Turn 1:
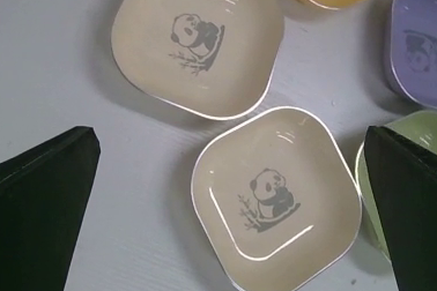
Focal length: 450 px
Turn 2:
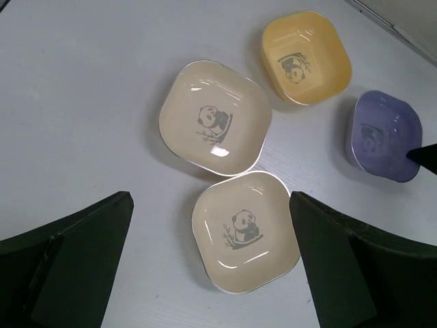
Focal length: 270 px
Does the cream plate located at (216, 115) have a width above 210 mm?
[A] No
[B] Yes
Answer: [A]
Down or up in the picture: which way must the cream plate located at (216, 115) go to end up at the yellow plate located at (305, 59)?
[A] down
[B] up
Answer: [B]
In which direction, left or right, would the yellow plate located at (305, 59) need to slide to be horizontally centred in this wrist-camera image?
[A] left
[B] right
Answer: [A]
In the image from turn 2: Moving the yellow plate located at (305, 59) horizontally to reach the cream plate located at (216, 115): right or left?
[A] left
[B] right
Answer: [A]
